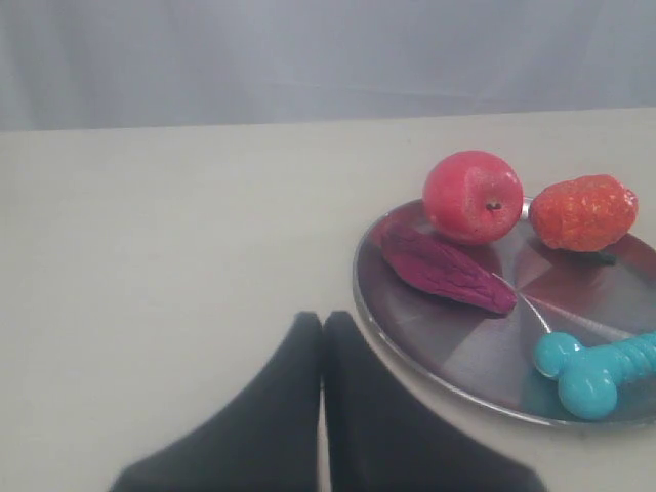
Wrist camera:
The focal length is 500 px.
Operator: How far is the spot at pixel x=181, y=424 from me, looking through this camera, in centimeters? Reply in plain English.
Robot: The scene depth at the spot at pixel x=181, y=424 is 29 centimetres.
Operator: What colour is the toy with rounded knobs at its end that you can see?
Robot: It is turquoise.
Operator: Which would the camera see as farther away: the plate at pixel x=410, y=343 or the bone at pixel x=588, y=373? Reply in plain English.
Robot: Between the bone at pixel x=588, y=373 and the plate at pixel x=410, y=343, the one that lies farther from the camera is the plate.
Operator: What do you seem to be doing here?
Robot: I seem to be picking up or placing items at a round metal dish on a table.
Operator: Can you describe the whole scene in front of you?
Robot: My dark gripper is over a pale table, with a whitish backdrop behind it. On the right is a round, shallow metal dish holding a red apple-like item, a bumpy orange-red item, a long purple-pink item and a turquoise toy. The left side of the table is empty.
